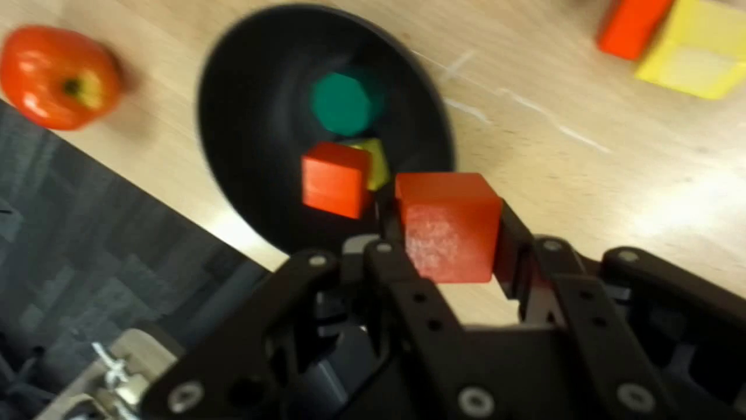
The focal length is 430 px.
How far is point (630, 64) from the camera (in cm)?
24.1
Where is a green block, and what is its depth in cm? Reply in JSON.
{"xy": [341, 103], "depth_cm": 26.6}
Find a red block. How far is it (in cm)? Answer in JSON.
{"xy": [335, 180], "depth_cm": 26.1}
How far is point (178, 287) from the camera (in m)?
2.001
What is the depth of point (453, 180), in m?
0.173
